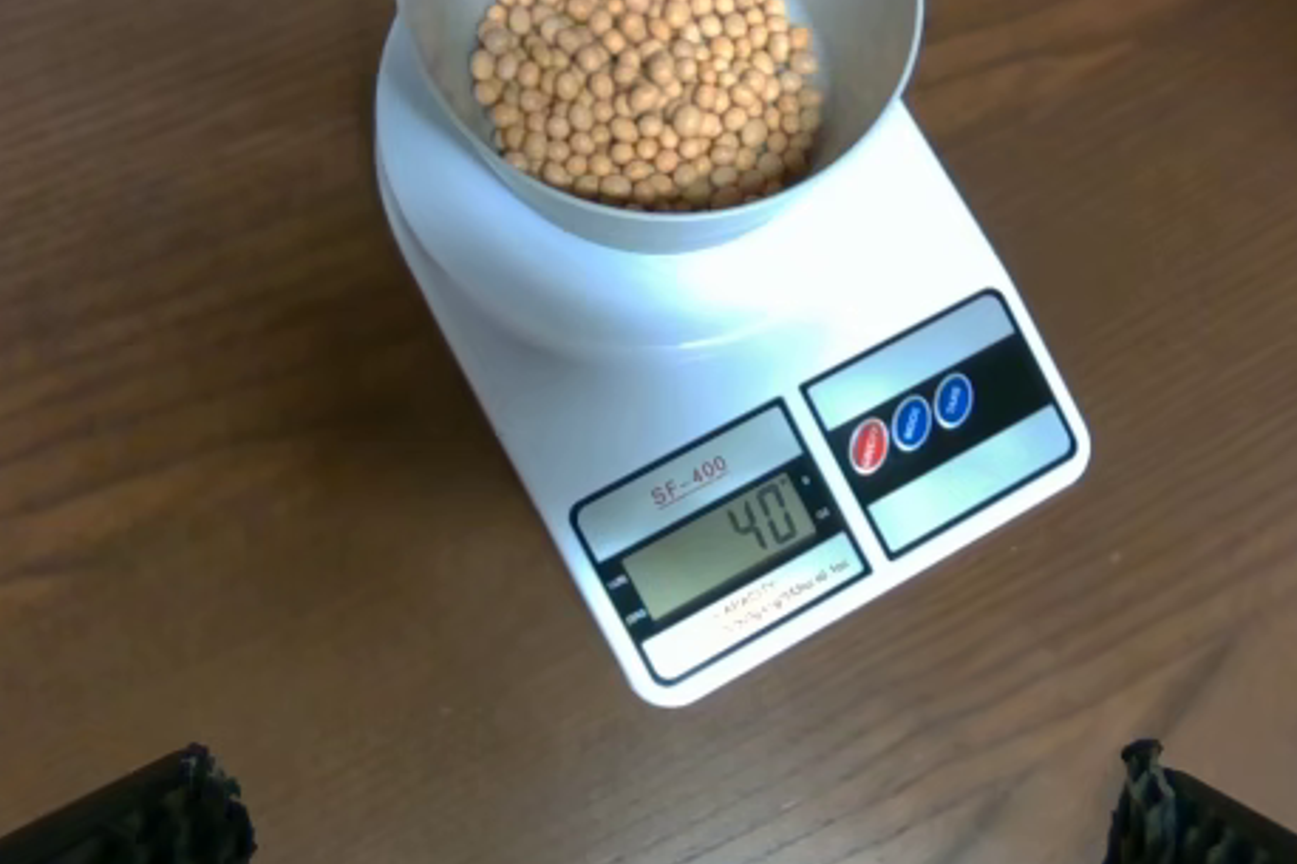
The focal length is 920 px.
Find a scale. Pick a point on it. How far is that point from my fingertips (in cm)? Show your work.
Where the fingertips would meet: pixel (675, 820), depth ≈ 9.5 cm
Scale: pixel (621, 352), depth ≈ 24.3 cm
Forward = object depth − fingertip depth = 24.3 − 9.5 = 14.8 cm
Right of the fingertips ≈ -1.6 cm
Down from the fingertips ≈ -7.1 cm
Straight-line distance = √(forward² + right² + down²) = √(14.8² + (-1.6)² + (-7.1)²) = 16.5 cm
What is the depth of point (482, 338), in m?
0.250
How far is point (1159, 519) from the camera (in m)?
0.283
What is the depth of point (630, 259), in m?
0.240
